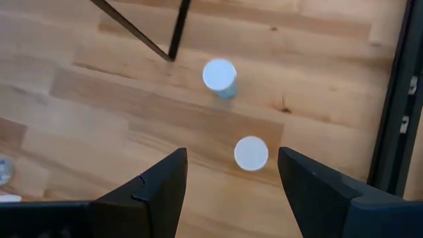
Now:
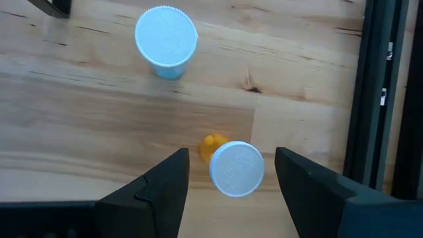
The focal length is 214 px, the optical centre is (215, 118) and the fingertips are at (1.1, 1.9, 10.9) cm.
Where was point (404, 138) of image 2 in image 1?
out of view
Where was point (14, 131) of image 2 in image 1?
[140, 122]
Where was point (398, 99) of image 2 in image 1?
out of view
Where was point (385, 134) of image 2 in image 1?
[405, 158]
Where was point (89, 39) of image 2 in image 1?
[182, 73]
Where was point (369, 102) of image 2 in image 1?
[389, 129]
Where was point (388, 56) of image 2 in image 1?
[411, 91]
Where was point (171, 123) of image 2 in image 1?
[224, 127]
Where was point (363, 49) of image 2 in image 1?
[390, 84]
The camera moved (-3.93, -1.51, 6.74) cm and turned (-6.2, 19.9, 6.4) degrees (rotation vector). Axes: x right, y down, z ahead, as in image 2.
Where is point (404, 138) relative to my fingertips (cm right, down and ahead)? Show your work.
In image 1: out of view, so can't triangulate
Depth by eye ≈ 19.0 cm
Right of the camera ≈ 17.0 cm
Down from the camera ≈ 1.8 cm
Offset = (right, down, depth) - fingertips = (17.0, 1.8, 19.0) - (1.1, 1.9, 10.9) = (15.9, -0.1, 8.1) cm
Between the fingers? no
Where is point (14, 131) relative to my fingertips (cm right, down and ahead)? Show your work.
In image 1: (140, 122)
Lens distortion: small
Without the rotation = (140, 122) rotated by (6.2, -19.9, -6.4) degrees = (40, 112)
Shift in x = 40 - 14 = 26 px
Pixels from centre = 40 - 215 = -175 px
Depth = (focal length * move right - pixels from centre * move ahead) / shift = (214 * (-3.93) - (-175) * 6.74) / 26 = (-841.02 - (-1179.5)) / 26 = 338.48 / 26 = 13.0 cm
Right of the camera ≈ -12.4 cm
Down from the camera ≈ 0.8 cm
Offset = (right, down, depth) - fingertips = (-12.4, 0.8, 13.0) - (1.1, 1.9, 10.9) = (-13.5, -1.1, 2.1) cm
Between the fingers? no
